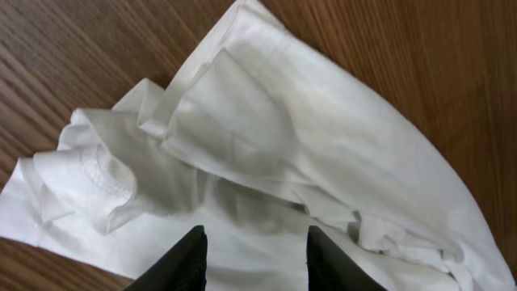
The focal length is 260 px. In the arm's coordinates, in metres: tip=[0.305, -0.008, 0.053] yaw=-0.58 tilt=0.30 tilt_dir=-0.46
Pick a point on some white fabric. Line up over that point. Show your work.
White fabric: pixel (257, 153)
Spot straight below the gripper: (233, 181)
Error right in the image ≈ 0.013 m
Error up in the image ≈ 0.013 m
Image right, in the arm's axes = (cos(yaw), sin(yaw)) = (cos(-0.58), sin(-0.58)) = (0.836, -0.548)
Image up, in the arm's axes = (-sin(yaw), cos(yaw)) = (0.548, 0.836)
Move = error right · image right + error up · image up = 0.013 · (0.836, -0.548) + 0.013 · (0.548, 0.836) = (0.018, 0.004) m
Target = tip + move = (0.305, -0.008) + (0.018, 0.004) = (0.323, -0.004) m
Distance to move = √(0.018² + 0.004²) = 0.018 m
Already lined up (within 0.02 m)? 0.018 < 0.02, so yes
